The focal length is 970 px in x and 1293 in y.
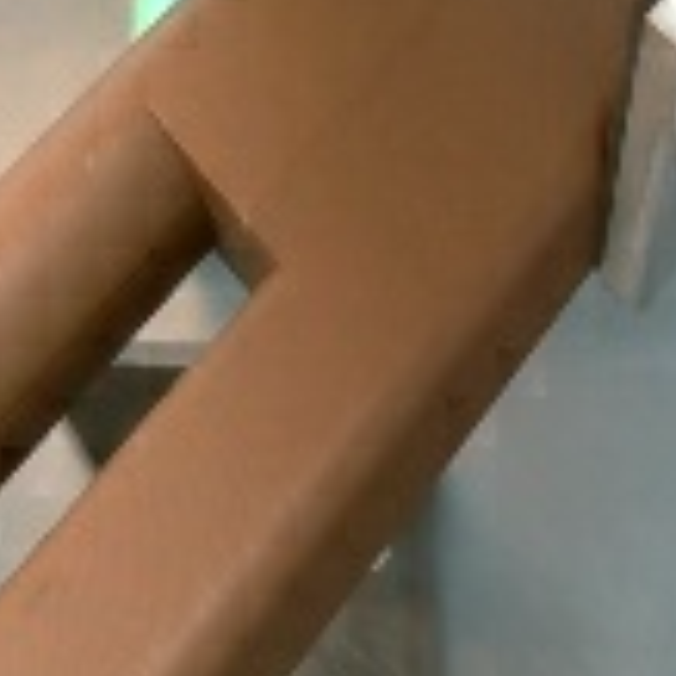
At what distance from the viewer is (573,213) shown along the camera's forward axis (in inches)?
4.80

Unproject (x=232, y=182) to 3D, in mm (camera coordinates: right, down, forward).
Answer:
(-13, -15, 124)

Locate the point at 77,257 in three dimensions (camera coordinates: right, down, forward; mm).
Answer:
(-33, -8, 128)

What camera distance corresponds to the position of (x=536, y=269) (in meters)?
0.120

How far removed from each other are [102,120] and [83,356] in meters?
0.024

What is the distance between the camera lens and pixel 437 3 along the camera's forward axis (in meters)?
0.132

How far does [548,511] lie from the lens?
1.048ft

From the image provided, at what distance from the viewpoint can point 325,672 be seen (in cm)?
30.4

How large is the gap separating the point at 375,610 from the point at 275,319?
205 mm

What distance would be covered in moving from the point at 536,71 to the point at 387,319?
0.034 m

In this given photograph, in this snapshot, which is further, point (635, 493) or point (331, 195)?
point (635, 493)

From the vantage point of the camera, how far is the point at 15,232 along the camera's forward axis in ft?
0.416

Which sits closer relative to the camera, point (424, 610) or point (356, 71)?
point (356, 71)

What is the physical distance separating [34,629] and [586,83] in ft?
0.270

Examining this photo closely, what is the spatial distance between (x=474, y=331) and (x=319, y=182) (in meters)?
0.024

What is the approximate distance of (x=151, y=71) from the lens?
0.132m

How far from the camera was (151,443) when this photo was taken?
113mm

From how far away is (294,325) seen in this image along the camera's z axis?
11.6cm

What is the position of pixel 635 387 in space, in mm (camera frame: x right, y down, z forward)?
(104, 13, 332)

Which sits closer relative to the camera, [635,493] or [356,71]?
[356,71]

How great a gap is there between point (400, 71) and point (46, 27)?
37.8 cm
